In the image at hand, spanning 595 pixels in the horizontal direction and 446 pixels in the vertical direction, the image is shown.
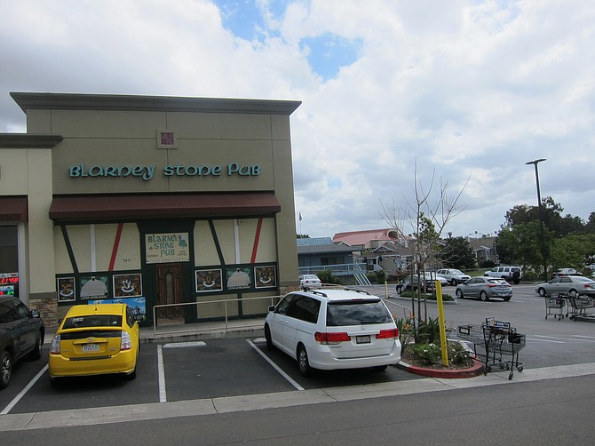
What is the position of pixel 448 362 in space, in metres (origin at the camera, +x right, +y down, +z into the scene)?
(3.21, 2.97, 10.46)

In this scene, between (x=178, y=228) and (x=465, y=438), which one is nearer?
(x=465, y=438)

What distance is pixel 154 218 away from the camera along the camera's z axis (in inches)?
652

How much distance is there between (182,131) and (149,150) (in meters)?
1.29

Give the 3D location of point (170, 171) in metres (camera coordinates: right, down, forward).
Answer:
(-4.27, -1.75, 16.66)

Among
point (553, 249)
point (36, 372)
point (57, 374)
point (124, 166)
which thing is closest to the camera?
point (57, 374)

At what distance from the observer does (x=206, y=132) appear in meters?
17.3

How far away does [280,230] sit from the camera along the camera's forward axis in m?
17.6

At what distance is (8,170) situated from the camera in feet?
51.2

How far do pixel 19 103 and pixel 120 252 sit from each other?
18.8 feet

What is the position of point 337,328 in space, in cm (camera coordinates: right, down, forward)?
(73, 195, 914)

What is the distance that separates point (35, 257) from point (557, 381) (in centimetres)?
1460

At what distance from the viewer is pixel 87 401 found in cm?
839

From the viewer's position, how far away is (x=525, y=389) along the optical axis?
8.93 metres

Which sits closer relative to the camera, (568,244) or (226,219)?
(226,219)

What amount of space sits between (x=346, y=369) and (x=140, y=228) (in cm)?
995

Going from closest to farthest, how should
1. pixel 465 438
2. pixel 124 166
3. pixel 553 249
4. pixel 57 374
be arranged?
pixel 465 438 < pixel 57 374 < pixel 124 166 < pixel 553 249

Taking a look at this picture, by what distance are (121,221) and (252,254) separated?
15.0 feet

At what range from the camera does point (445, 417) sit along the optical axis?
723 centimetres

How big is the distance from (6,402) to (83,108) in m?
10.6

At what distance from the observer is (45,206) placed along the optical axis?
15695mm

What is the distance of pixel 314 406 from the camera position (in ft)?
26.5

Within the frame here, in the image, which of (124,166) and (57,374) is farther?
(124,166)
